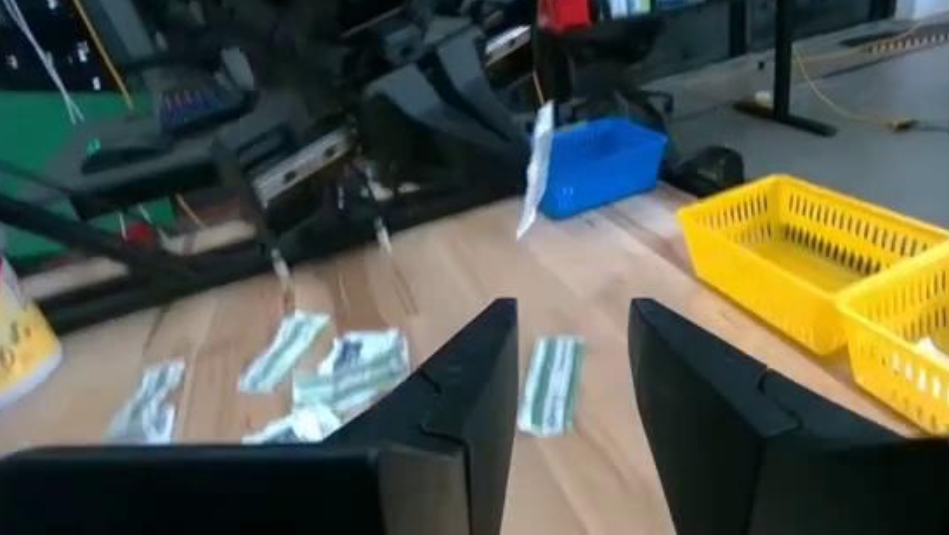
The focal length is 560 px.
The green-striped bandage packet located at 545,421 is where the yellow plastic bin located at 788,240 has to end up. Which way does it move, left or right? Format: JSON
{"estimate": "left"}

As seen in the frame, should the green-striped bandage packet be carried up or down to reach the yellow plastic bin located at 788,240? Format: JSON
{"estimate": "up"}

